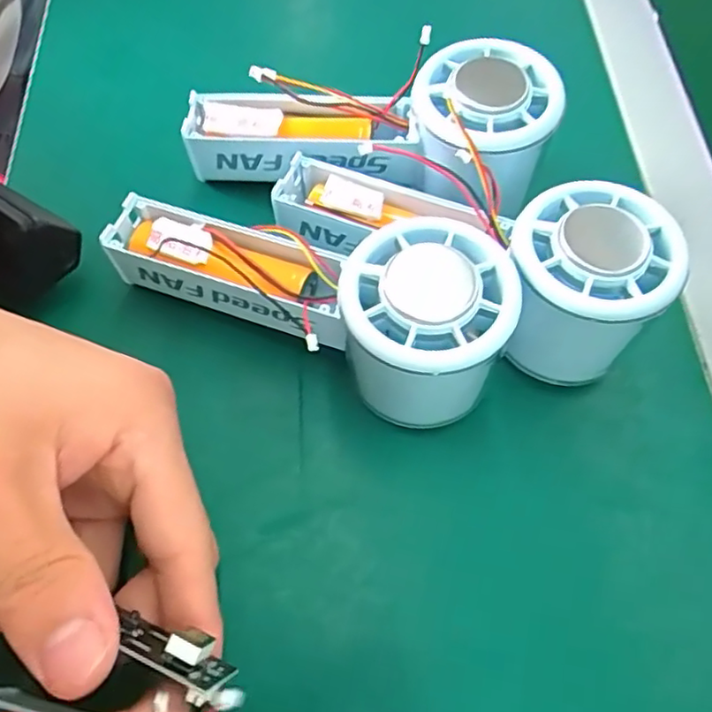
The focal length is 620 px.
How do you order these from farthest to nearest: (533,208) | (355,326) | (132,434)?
(533,208), (355,326), (132,434)

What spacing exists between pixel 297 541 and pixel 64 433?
9.3 centimetres

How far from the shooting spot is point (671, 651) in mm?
211

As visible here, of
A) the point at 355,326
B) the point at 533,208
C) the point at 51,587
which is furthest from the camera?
the point at 533,208

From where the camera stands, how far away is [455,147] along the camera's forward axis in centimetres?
23.1

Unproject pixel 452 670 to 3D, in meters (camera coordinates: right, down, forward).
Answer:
(0.032, 0.105, 0.208)

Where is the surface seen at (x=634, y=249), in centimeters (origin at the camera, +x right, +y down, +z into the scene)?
(9.1, -3.5, 20.3)

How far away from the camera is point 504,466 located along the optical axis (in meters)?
0.239

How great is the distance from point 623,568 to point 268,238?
0.175 m

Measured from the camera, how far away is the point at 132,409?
17.0 centimetres

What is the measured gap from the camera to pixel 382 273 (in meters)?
0.201

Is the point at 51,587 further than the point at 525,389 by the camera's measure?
No

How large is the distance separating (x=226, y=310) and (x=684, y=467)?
0.187 metres

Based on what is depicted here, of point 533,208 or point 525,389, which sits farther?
point 525,389

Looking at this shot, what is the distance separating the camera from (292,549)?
218 mm

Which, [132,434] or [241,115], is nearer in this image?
[132,434]

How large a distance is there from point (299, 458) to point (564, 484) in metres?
0.101

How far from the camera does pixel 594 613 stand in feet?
0.707

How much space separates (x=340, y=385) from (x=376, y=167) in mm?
94

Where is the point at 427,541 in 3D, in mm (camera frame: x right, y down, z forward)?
(26, 67, 224)

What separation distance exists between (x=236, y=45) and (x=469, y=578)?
0.464 metres

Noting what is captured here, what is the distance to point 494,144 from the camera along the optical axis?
0.746ft

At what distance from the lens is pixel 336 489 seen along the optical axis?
0.227 meters
